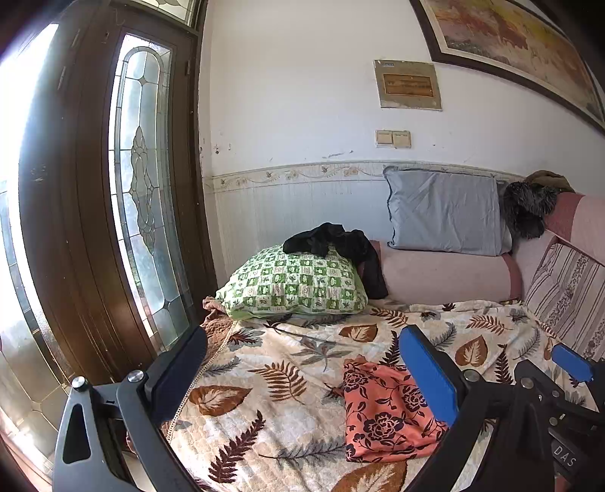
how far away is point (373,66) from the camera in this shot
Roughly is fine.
Maybe 81 centimetres.
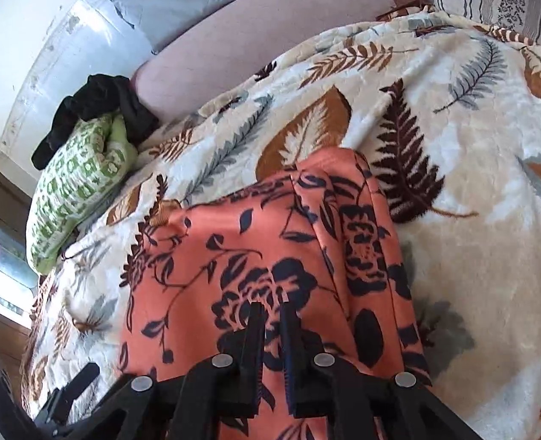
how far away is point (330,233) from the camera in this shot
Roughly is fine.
Maybe 15 centimetres.
